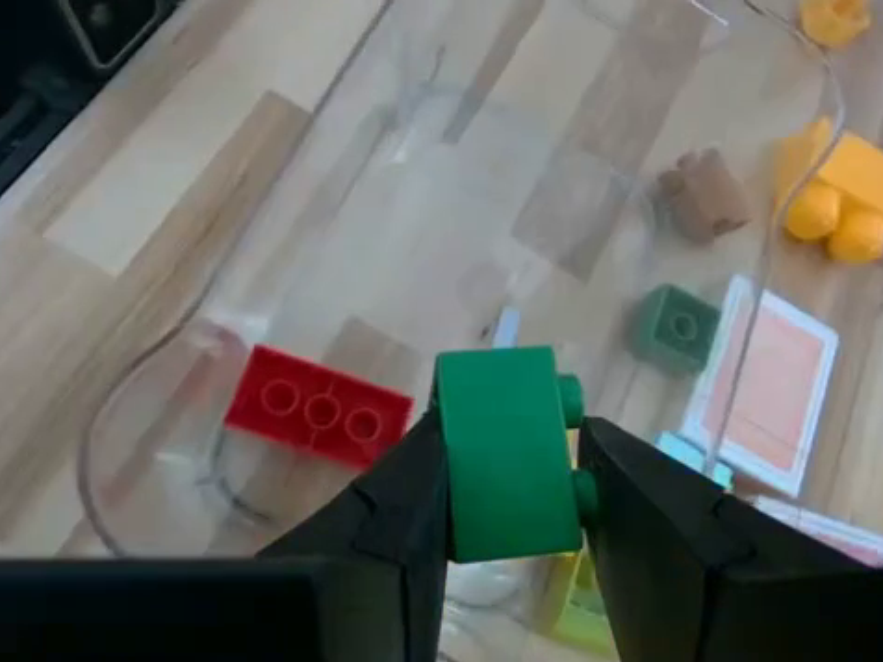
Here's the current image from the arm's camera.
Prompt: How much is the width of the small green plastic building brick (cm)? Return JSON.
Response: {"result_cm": 1.8}

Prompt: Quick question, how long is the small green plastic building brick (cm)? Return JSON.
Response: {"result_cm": 3.1}

